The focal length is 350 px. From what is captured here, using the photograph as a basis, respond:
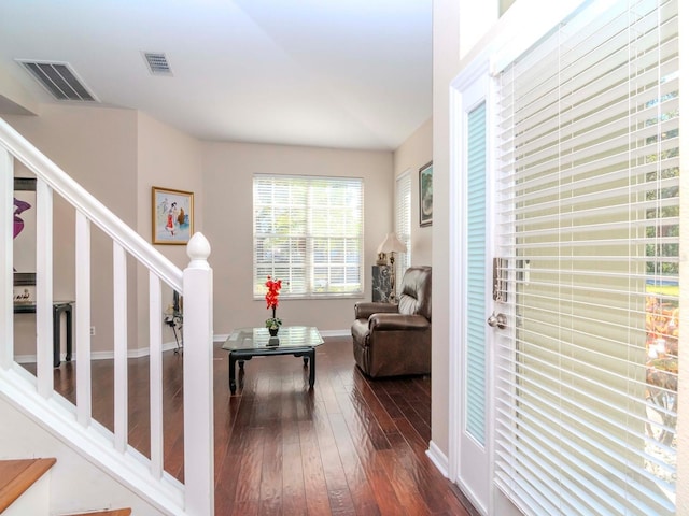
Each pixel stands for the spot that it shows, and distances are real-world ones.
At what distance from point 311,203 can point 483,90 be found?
3.82m

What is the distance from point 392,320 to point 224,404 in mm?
1609

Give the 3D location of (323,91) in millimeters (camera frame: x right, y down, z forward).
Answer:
(-207, -1640, 3484)

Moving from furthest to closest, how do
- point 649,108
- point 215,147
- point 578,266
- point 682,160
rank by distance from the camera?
1. point 215,147
2. point 578,266
3. point 649,108
4. point 682,160

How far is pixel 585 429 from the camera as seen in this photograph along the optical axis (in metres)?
1.09

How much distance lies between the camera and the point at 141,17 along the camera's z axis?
245 cm

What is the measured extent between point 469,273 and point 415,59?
6.71 feet

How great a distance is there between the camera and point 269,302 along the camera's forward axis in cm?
331

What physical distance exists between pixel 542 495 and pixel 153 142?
186 inches

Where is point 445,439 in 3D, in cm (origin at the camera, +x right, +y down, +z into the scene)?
(56, 100, 195)

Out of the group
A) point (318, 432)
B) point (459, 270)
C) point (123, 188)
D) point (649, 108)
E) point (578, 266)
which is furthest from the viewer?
point (123, 188)

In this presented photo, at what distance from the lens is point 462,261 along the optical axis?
181cm

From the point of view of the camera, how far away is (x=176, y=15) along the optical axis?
95.3 inches

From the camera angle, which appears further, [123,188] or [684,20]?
[123,188]

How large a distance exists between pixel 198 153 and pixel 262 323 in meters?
2.53

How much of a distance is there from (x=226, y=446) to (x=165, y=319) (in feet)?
8.44

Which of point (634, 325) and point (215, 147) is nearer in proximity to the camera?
point (634, 325)

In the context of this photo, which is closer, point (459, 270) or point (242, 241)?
point (459, 270)

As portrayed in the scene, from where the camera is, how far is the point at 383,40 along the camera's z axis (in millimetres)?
2639

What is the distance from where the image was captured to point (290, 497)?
172 cm

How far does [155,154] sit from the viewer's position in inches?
166

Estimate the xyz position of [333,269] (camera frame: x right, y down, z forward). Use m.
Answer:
(-0.17, 0.17, 5.34)

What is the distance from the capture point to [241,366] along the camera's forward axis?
136 inches
